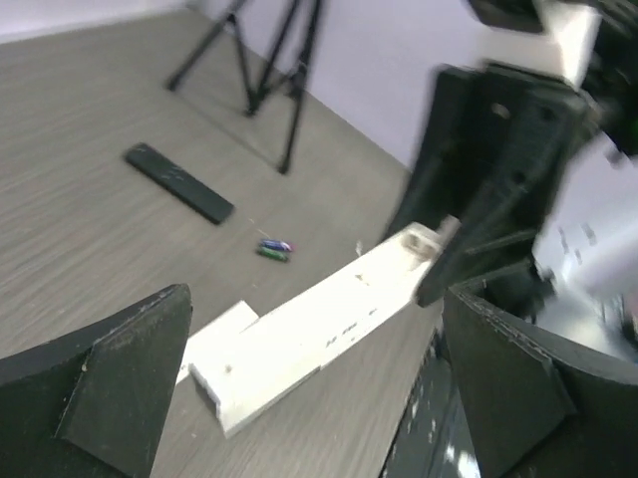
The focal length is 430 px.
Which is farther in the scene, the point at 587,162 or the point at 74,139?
the point at 587,162

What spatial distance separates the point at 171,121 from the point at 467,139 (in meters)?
0.498

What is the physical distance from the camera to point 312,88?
873mm

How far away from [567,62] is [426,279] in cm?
12.8

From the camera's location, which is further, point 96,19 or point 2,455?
point 96,19

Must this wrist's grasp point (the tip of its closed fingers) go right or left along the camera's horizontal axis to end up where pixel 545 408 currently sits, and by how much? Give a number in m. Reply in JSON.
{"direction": "right", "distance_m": 0.044}

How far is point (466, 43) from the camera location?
0.720 metres

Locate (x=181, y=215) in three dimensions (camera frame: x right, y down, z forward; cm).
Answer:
(-17.0, -2.9, 53.4)

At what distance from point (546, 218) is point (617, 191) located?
0.640 m

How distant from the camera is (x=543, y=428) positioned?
0.264 feet

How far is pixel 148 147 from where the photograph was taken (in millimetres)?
562

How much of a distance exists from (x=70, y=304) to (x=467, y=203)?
369mm

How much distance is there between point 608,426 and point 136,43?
2.678ft

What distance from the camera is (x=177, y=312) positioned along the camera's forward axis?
0.445ft

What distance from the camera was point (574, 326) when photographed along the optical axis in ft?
2.452

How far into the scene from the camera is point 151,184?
0.542m

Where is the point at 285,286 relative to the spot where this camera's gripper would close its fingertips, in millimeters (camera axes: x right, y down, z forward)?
(-40, 40, 386)

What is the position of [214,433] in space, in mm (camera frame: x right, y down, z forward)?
(-96, 179, 395)

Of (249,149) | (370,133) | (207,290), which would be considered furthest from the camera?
(370,133)

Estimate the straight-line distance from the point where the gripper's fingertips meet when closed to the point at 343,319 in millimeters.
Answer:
55

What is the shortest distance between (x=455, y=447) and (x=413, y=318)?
170 millimetres

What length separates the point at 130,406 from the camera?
102 mm

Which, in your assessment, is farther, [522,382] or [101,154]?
[101,154]

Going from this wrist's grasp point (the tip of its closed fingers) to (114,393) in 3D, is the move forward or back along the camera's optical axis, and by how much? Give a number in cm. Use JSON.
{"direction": "back", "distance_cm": 5.5}

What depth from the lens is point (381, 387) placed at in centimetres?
50.3

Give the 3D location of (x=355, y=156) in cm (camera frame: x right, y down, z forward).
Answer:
(6.7, -15.1, 78.9)

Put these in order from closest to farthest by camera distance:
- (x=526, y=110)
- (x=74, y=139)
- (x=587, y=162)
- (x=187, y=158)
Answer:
1. (x=526, y=110)
2. (x=74, y=139)
3. (x=187, y=158)
4. (x=587, y=162)
